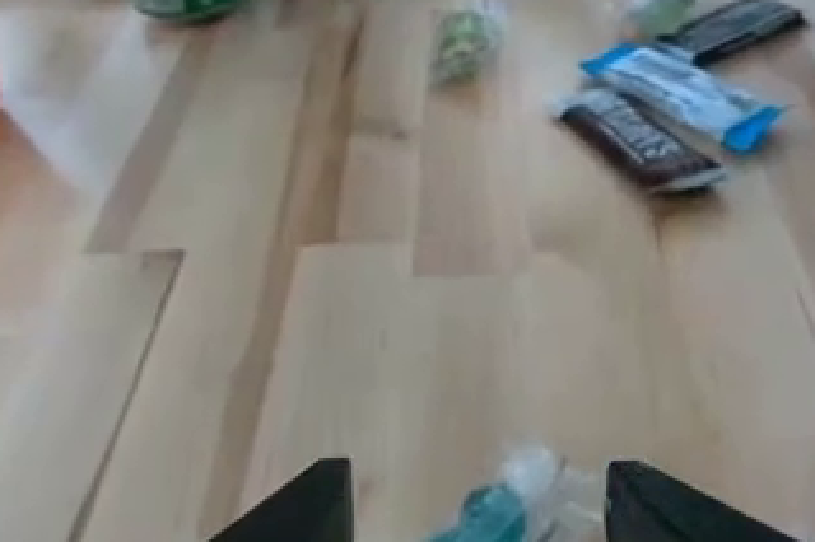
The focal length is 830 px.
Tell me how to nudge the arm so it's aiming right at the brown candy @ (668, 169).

Adjust 8.7 cm to the right and 1.4 cm up.

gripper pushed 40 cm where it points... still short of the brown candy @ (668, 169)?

nope

